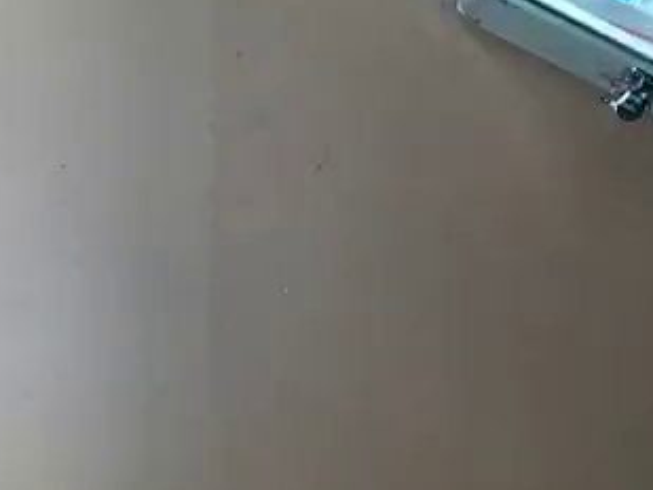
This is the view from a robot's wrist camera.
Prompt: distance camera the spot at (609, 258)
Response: 24.3 inches

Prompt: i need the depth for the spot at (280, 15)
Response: 23.7 inches

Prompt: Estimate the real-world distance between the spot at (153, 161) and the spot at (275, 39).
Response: 5.0 inches

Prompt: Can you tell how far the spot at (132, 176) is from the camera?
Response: 24.4 inches

